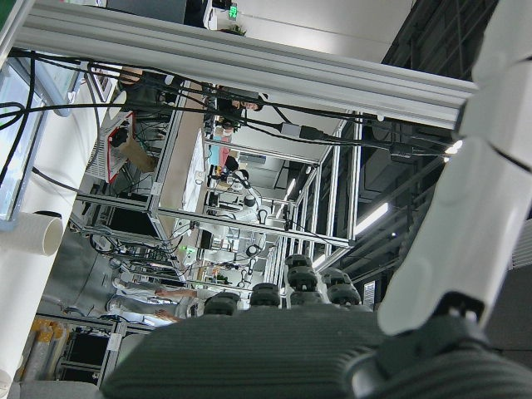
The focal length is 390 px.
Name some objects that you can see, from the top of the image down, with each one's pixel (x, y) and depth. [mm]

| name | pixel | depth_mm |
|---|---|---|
| white cylinder | [35, 233] | 791 |
| white cylinder | [5, 379] | 863 |

